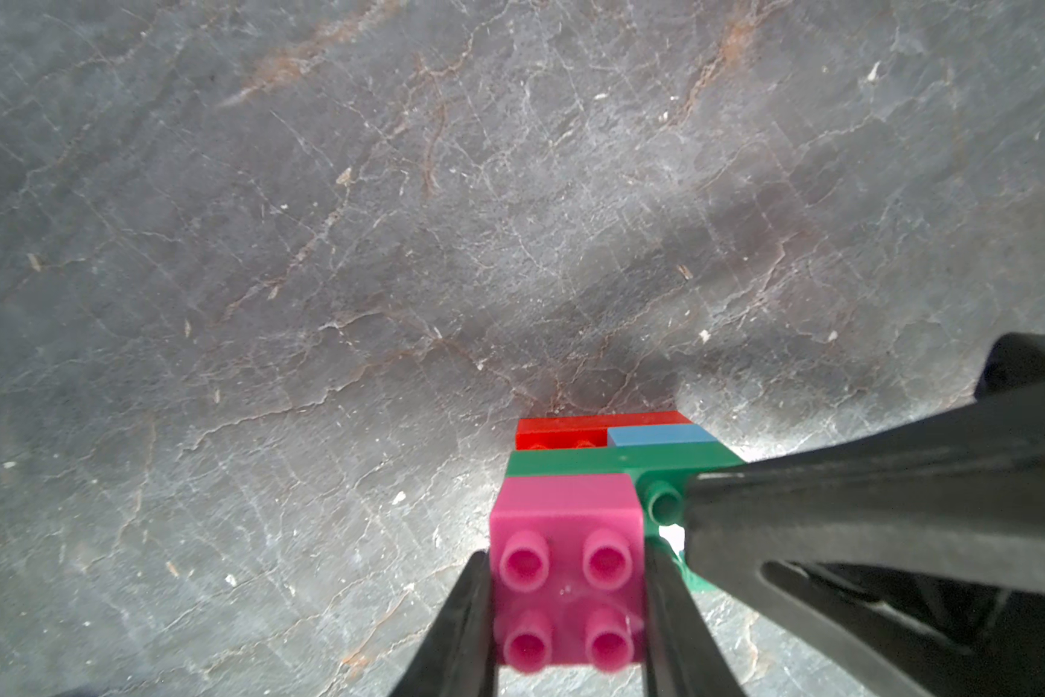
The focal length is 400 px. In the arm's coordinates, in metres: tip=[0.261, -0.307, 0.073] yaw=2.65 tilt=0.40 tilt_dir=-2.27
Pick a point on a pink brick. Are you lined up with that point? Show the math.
Pink brick: at (565, 521)
Where the gripper would land: (564, 581)
Gap right in the picture ≈ -0.001 m
Gap up in the picture ≈ 0.020 m
Picture right, in the arm's axes = (cos(yaw), sin(yaw)) = (cos(2.65), sin(2.65)) = (-0.882, 0.472)
Picture up, in the arm's axes = (-sin(yaw), cos(yaw)) = (-0.472, -0.882)
Move = gap right × picture right + gap up × picture up = -0.001 × (-0.882, 0.472) + 0.020 × (-0.472, -0.882) = (-0.009, -0.018) m
Target = tip + move = (0.261, -0.307) + (-0.009, -0.018) = (0.252, -0.325) m
Length of the move = √((-0.009)² + (-0.018)²) = 0.02012 m
Lined up (within 0.02 m)? 0.02012 ≥ 0.02, so no
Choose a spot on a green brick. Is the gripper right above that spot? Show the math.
Green brick: at (619, 460)
Where the gripper would land: (564, 581)
Gap right in the picture ≈ 0.016 m
Gap up in the picture ≈ 0.022 m
Picture right, in the arm's axes = (cos(yaw), sin(yaw)) = (cos(2.65), sin(2.65)) = (-0.882, 0.472)
Picture up, in the arm's axes = (-sin(yaw), cos(yaw)) = (-0.472, -0.882)
Move = gap right × picture right + gap up × picture up = 0.016 × (-0.882, 0.472) + 0.022 × (-0.472, -0.882) = (-0.024, -0.012) m
Target = tip + move = (0.261, -0.307) + (-0.024, -0.012) = (0.237, -0.319) m
Length of the move = √((-0.024)² + (-0.012)²) = 0.027 m
Lined up (within 0.02 m)? 0.027 ≥ 0.02, so no
